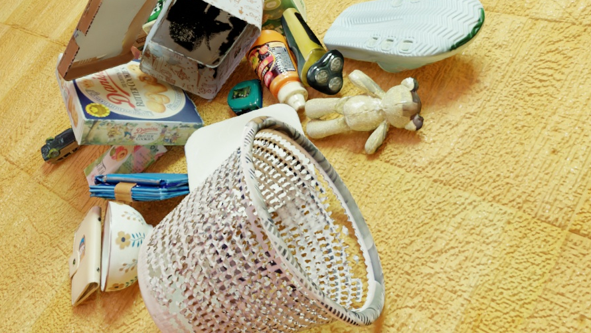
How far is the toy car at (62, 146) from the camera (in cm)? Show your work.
Edge pixels: (41, 155), (75, 138)
Real span ~ 6.4 cm
Span in pixels = sqrt((75 - 41)**2 + (155 - 138)**2) = 38 px
Focal length ~ 610 px
Depth = focal length * real span / span in pixels = 610 * 6.4 / 38 = 102.7 cm
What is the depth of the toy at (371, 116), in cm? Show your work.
Edge pixels: (304, 110), (421, 110)
Real span ~ 14.6 cm
Span in pixels = 421 - 304 = 117 px
Depth = focal length * real span / span in pixels = 610 * 14.6 / 117 = 76.1 cm
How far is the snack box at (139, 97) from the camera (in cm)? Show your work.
Edge pixels: (64, 102), (194, 103)
Real span ~ 19.4 cm
Span in pixels = sqrt((194 - 64)**2 + (103 - 102)**2) = 130 px
Depth = focal length * real span / span in pixels = 610 * 19.4 / 130 = 91.0 cm
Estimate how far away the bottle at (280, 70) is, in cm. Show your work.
Edge pixels: (263, 29), (297, 110)
Real span ~ 12.6 cm
Span in pixels = sqrt((297 - 263)**2 + (110 - 29)**2) = 88 px
Depth = focal length * real span / span in pixels = 610 * 12.6 / 88 = 87.3 cm
